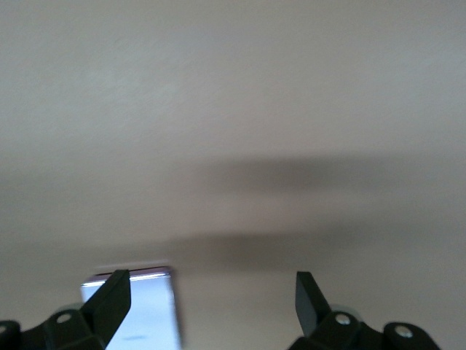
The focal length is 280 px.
**Question:** fingers to the phone @ (x=149, y=326) how far
(Unit: meters) Return JSON.
**Answer:** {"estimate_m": 0.127}

